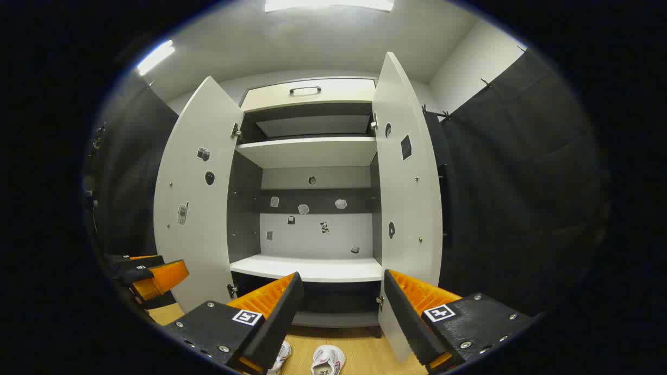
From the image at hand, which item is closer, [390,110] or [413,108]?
[413,108]

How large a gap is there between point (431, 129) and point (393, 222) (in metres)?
0.994

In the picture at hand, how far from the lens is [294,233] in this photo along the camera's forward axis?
2.346ft

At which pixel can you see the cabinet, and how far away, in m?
(311, 268), 0.513 m

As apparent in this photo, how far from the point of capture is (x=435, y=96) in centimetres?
152.2

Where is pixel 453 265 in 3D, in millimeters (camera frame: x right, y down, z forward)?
(718, 529, 756)

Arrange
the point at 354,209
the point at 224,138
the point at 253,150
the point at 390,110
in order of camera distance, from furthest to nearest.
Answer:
the point at 354,209
the point at 253,150
the point at 224,138
the point at 390,110

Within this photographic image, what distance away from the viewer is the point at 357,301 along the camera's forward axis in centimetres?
57.4

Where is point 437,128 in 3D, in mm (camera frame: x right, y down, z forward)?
(710, -468, 977)

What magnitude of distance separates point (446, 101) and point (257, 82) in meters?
2.168

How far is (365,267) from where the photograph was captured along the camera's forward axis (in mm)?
525

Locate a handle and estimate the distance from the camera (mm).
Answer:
(305, 90), 534 mm

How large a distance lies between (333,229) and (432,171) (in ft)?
1.893

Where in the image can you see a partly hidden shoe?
(280, 358)

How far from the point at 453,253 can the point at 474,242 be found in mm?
175

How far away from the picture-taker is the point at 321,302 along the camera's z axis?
0.572m

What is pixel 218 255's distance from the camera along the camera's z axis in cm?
39.3

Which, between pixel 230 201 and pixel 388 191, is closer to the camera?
pixel 388 191

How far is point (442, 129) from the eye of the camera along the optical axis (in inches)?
38.14

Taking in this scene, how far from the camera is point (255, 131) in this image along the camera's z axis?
0.631m
